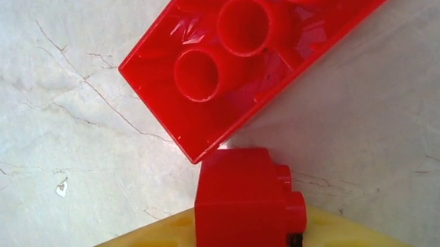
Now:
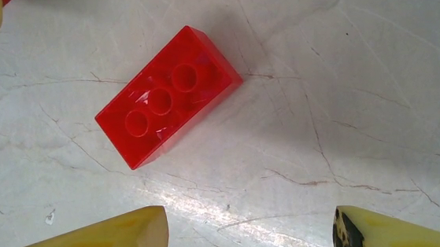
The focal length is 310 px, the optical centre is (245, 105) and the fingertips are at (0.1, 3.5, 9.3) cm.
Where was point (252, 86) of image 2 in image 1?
out of view
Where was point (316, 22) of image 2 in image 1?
out of view
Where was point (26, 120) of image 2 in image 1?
[21, 47]
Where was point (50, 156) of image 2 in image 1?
[57, 103]
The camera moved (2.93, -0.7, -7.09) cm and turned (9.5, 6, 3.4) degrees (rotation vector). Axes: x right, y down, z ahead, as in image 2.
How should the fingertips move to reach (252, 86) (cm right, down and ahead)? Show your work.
Same point in image 1: out of view, so can't triangulate
Depth ≈ 14.9 cm
Right of the camera = (x − centre x) × depth / focal length = (252 − 245) × 14.9 / 310 = 0.3 cm
Down from the camera = (y − centre y) × depth / focal length = (86 − 105) × 14.9 / 310 = -0.9 cm
From the fingertips = (right, down, depth) − fingertips = (0.3, -0.9, 14.9) − (0.1, 3.5, 9.3) = (0.2, -4.4, 5.6) cm
Between the fingers? no
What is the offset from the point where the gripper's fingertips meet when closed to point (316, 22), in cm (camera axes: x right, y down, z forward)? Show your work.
Same point in image 1: out of view, so can't triangulate
Depth ≈ 14.0 cm
Right of the camera = (x − centre x) × depth / focal length = (316 − 245) × 14.0 / 310 = 3.2 cm
Down from the camera = (y − centre y) × depth / focal length = (22 − 105) × 14.0 / 310 = -3.7 cm
From the fingertips = (right, down, depth) − fingertips = (3.2, -3.7, 14.0) − (0.1, 3.5, 9.3) = (3.1, -7.2, 4.7) cm
Between the fingers? no
